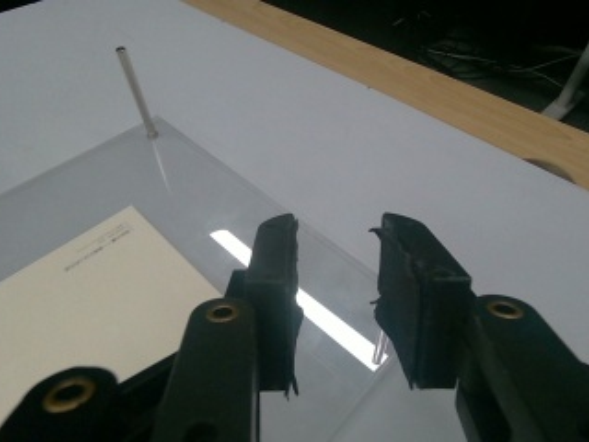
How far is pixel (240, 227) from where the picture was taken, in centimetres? Around 24.6 centimetres
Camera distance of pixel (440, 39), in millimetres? Around 1739 millimetres
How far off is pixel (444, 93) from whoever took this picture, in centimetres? Around 37.5 centimetres
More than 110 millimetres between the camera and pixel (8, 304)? Yep
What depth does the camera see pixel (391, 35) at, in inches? Around 61.2 inches
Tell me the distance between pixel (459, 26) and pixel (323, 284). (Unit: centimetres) Around 184.4 centimetres
